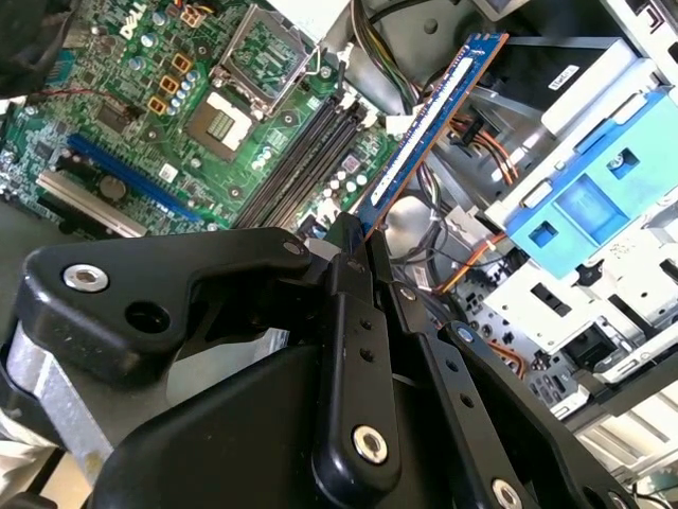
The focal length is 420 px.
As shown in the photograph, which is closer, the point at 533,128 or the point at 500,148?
the point at 533,128

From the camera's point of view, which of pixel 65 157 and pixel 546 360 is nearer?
pixel 546 360

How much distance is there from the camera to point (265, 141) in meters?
0.33

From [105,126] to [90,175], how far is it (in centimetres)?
4.2

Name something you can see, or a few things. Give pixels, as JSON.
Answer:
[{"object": "ram", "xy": [424, 118]}]

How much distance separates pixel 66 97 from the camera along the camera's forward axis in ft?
1.01

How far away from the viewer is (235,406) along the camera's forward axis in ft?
0.22

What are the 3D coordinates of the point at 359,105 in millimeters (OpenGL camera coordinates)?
(16, 107, -303)

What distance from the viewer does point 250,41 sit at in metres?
0.29

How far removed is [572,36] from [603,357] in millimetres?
181

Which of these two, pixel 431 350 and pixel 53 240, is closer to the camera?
pixel 431 350

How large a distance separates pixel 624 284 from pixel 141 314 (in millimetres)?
239

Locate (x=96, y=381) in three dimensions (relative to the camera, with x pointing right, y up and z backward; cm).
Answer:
(-3.8, -2.0, -6.6)

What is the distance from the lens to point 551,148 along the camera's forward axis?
18.7cm

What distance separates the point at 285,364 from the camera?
0.259ft

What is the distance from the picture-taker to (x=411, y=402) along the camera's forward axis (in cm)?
8.4

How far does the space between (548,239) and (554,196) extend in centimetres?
2.2

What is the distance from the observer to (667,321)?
23.0 cm
